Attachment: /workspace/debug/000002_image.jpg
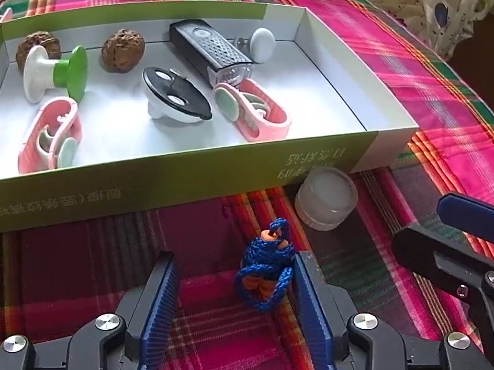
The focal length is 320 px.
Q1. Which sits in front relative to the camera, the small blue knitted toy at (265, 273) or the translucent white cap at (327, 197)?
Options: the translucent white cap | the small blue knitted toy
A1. the small blue knitted toy

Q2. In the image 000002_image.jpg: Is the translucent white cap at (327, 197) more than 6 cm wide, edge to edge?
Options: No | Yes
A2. No

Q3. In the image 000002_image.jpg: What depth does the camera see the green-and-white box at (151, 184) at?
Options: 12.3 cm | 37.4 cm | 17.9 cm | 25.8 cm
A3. 12.3 cm

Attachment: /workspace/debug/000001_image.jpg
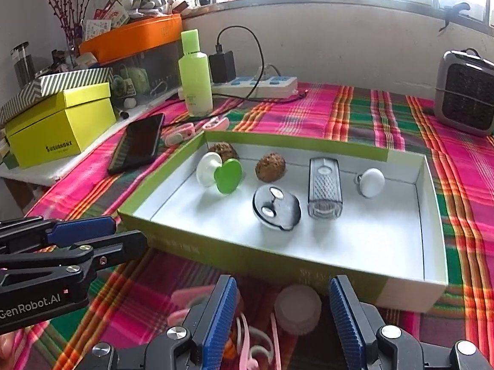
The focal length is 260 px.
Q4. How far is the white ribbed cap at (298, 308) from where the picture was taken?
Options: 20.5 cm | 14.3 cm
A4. 14.3 cm

